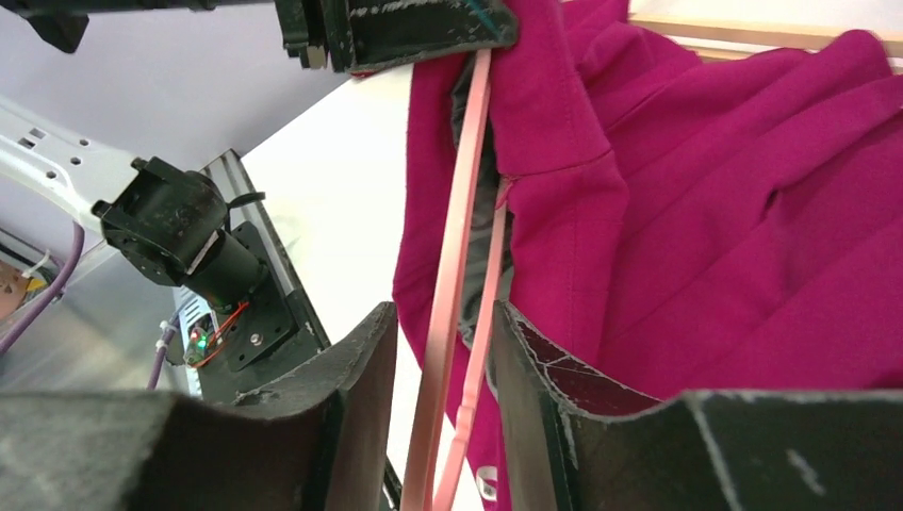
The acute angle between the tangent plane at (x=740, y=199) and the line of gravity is 66°.
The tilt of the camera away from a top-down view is 43°.
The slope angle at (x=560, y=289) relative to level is 41°.
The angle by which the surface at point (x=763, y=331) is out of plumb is 84°.
